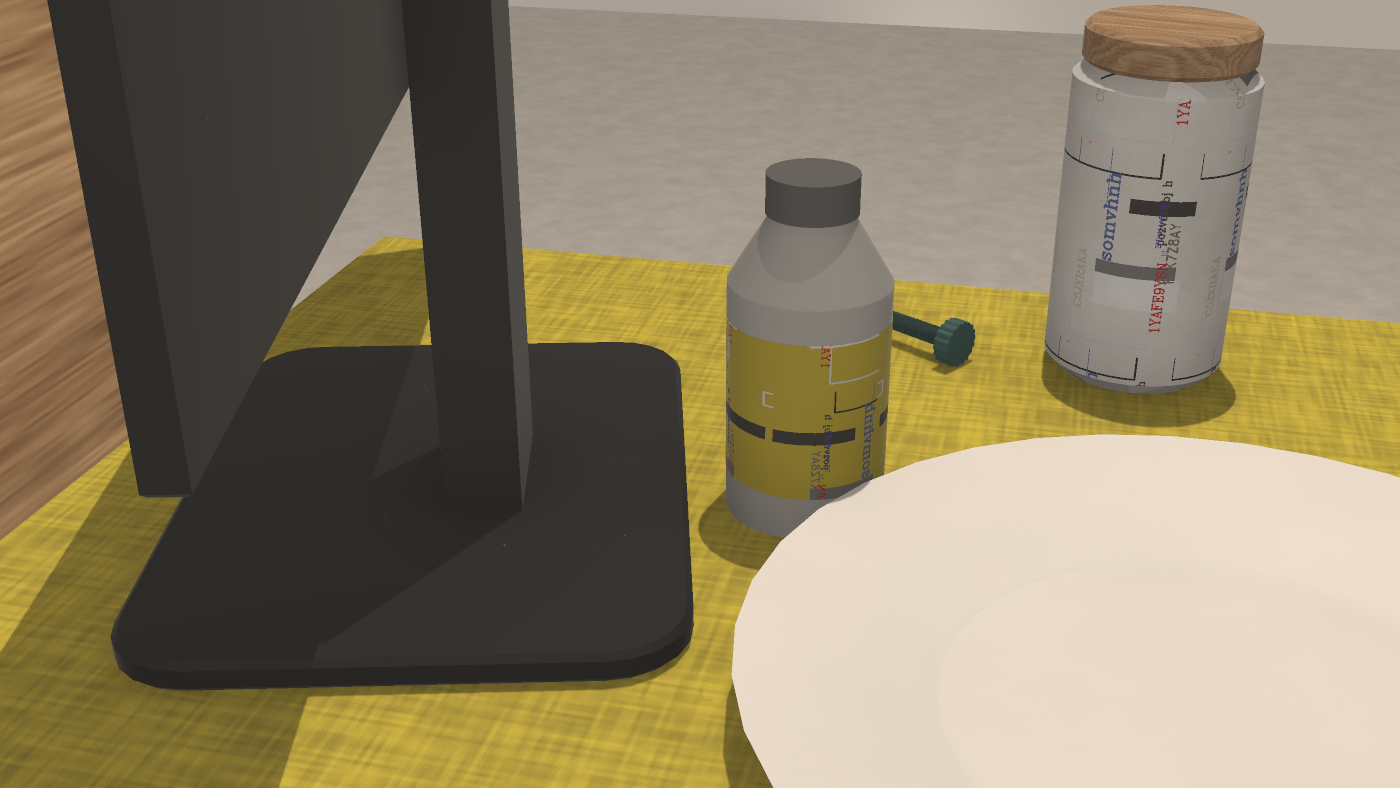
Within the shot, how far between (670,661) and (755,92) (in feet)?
12.57

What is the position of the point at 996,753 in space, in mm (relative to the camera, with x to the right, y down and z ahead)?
(78, 94, 402)

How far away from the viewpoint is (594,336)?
0.66 metres

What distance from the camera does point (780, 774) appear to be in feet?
1.21

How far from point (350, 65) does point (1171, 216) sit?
1.074 ft

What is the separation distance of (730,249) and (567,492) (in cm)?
258.3

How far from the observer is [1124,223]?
57.4 cm

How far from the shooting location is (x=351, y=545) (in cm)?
48.6

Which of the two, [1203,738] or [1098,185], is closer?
[1203,738]

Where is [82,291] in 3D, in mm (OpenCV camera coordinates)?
(-284, -47, 708)

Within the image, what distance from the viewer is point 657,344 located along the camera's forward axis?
2.133ft

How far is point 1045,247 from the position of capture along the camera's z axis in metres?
3.08

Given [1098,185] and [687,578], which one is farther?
[1098,185]

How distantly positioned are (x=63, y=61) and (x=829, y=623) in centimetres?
28.5

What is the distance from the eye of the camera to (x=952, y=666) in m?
0.44

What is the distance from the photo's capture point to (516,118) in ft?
12.94

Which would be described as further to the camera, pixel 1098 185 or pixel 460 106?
pixel 1098 185
